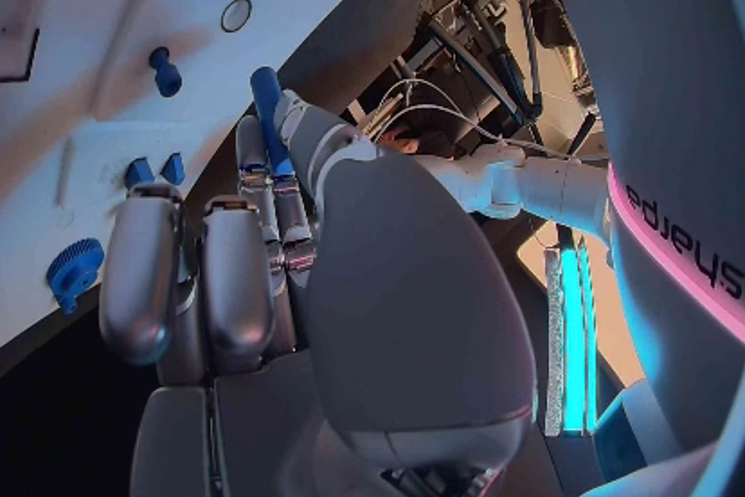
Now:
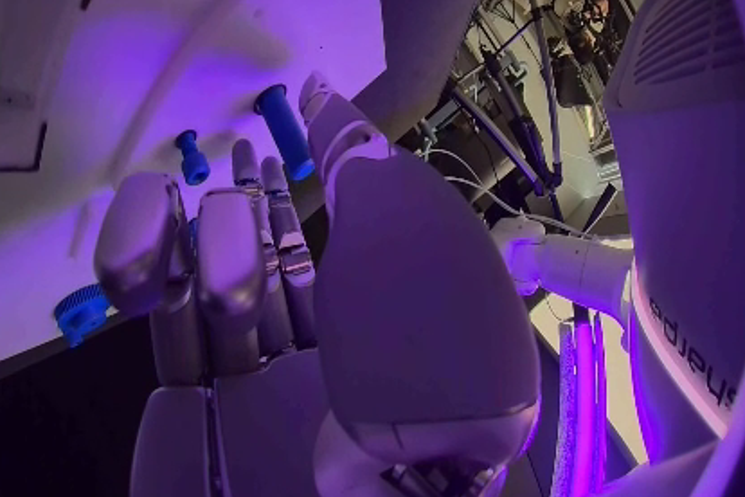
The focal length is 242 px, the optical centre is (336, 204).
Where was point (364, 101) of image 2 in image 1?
[335, 26]
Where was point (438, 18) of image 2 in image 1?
out of view
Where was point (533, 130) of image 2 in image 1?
[511, 61]
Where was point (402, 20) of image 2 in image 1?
out of view
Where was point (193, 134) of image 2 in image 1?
[165, 51]
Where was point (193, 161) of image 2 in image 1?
[166, 73]
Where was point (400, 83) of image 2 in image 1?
[370, 11]
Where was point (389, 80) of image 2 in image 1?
[357, 5]
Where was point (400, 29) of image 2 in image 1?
out of view
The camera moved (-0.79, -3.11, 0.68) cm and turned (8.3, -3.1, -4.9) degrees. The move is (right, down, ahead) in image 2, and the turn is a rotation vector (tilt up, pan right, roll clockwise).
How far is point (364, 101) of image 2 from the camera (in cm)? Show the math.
Match in image 1: (335, 26)
Lens distortion: too large to triangulate
Depth by eye ~ 25.5 cm
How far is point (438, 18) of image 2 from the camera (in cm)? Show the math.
Match in image 1: out of view, so can't triangulate
Depth by eye ~ 19.4 cm
